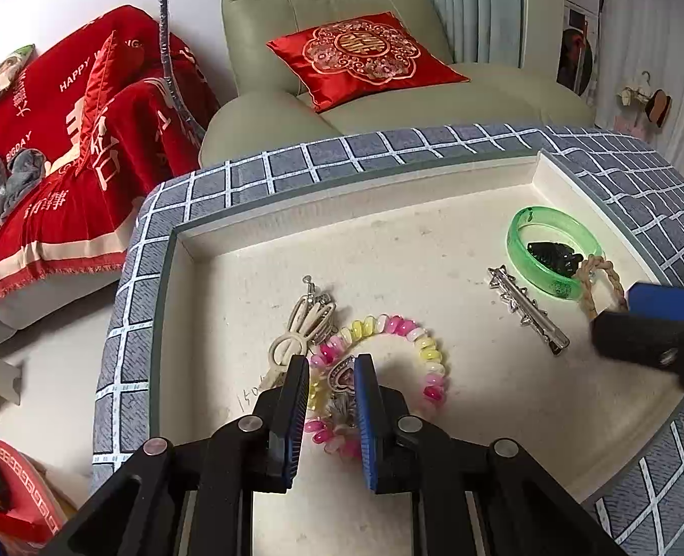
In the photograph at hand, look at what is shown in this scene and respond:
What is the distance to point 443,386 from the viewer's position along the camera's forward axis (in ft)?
0.439

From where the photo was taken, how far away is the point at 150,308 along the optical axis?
17.9 cm

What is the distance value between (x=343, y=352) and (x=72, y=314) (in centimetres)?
129.4

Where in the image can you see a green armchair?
(380, 13)

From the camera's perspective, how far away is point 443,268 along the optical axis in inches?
7.02

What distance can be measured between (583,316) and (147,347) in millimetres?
265

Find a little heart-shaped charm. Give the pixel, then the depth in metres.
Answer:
[339,377], 0.137 metres

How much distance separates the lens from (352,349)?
150 millimetres

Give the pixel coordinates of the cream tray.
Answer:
(430, 237)

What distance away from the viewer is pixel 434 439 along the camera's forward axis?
7.0 cm

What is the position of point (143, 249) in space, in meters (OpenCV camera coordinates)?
(-0.161, -0.024, 0.217)

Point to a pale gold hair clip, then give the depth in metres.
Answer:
(301, 327), 0.150 metres

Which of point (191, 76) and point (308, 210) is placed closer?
point (308, 210)

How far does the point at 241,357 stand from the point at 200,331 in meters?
0.034

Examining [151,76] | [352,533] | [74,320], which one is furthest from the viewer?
[74,320]

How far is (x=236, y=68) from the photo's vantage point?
2.631ft

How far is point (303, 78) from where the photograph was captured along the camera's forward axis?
0.691 meters

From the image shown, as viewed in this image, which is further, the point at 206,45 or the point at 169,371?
the point at 206,45

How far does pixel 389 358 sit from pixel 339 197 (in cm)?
10.9

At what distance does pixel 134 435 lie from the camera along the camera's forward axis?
0.416 ft

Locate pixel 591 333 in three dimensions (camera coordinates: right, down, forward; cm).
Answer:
(14.6, 3.1, 13.8)

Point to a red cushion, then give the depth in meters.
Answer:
(364, 58), 0.631 meters
